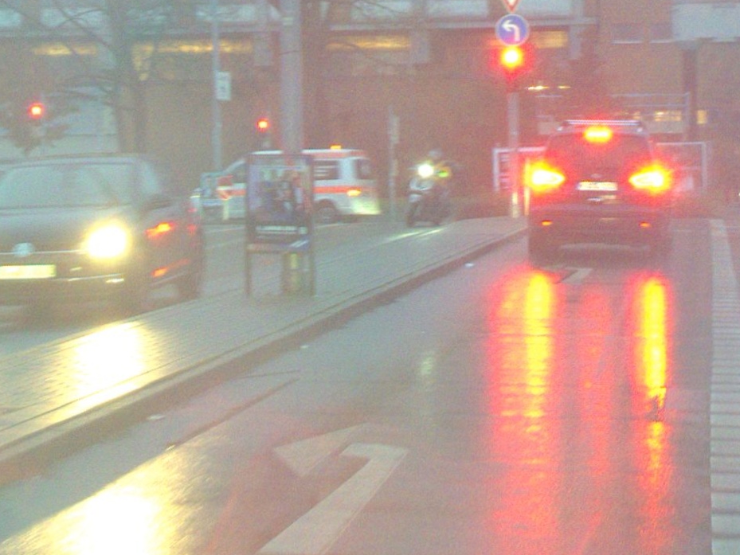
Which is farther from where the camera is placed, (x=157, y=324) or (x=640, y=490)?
(x=640, y=490)

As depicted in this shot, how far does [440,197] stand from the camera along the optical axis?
5133cm

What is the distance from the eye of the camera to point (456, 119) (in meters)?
51.3

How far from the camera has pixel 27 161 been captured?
409 inches

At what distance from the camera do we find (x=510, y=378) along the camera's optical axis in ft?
169

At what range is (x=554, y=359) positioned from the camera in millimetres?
51474

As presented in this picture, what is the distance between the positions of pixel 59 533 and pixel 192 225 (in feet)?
4.23

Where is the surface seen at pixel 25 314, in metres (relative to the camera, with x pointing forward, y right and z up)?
(10.48, -1.32, -0.14)

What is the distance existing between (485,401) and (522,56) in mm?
6466

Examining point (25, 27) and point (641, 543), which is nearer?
point (25, 27)

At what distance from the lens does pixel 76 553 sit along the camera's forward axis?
10380mm

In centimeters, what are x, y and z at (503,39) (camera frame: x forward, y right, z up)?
(5121, 251, 445)

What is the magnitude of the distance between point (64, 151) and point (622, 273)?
41.1 m

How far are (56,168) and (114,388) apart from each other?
87 centimetres

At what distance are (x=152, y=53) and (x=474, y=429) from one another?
41.2 meters

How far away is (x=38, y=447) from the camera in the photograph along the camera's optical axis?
10.5 m

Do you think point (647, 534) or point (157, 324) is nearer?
point (157, 324)

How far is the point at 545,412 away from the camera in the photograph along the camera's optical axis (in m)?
51.4

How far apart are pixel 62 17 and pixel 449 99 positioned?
41047 mm

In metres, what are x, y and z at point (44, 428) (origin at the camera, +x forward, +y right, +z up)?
(10.42, -1.24, -0.57)

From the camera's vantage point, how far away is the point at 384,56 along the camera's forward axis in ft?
169
